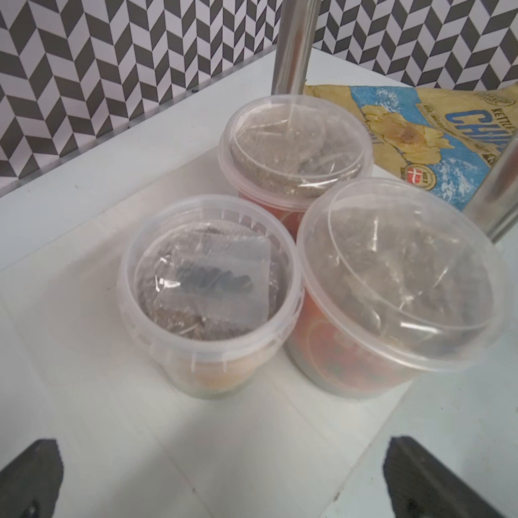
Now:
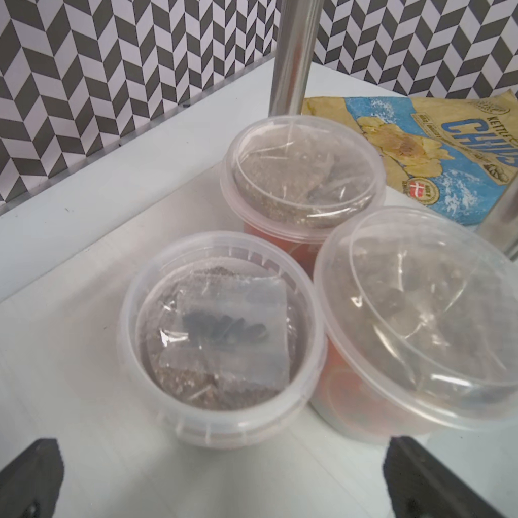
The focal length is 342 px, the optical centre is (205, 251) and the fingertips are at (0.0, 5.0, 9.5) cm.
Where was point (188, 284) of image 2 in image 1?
[183, 241]
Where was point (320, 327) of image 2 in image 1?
[298, 280]
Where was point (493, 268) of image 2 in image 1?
[463, 235]
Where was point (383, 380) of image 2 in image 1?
[354, 328]
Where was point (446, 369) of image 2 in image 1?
[412, 317]
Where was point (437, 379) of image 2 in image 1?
[404, 327]
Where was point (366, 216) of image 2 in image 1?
[347, 185]
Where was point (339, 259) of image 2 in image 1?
[320, 223]
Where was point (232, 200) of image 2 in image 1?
[228, 171]
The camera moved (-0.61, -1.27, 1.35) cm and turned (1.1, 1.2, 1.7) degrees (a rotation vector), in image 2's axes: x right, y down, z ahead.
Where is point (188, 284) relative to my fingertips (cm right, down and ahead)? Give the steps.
Same point in image 1: (183, 241)
Lens distortion: small, but non-square pixels can throw off triangulation
Estimated depth ≈ 13.0 cm
Right of the camera = (x − centre x) × depth ÷ focal length = (188 − 205) × 13.0 ÷ 342 = -0.6 cm
Down from the camera = (y − centre y) × depth ÷ focal length = (284 − 251) × 13.0 ÷ 342 = 1.3 cm
Offset = (right, down, depth) − fingertips = (-0.6, 1.3, 13.0) − (0.0, 5.0, 9.5) = (-0.6, -3.7, 3.5) cm
Between the fingers? no
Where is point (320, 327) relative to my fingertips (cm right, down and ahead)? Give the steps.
Same point in image 1: (298, 280)
Lens distortion: small
With the camera's turn undone = (298, 280) rotated by (-1.1, -1.2, -1.7) degrees = (291, 284)
Shift in y = 284 − 327 = -43 px
Pixels from centre = 284 − 251 = 33 px
Depth = (focal length × move down − pixels from centre × move ahead) ÷ shift = (342 × (-1.27) − 33 × 1.35) ÷ (-43) = (-434.34 − 44.55) ÷ (-43) = -478.89 ÷ (-43) = 11.1 cm
Right of the camera ≈ 3.7 cm
Down from the camera ≈ 2.3 cm
Offset = (right, down, depth) − fingertips = (3.7, 2.3, 11.1) − (0.0, 5.0, 9.5) = (3.7, -2.7, 1.6) cm
Between the fingers? no
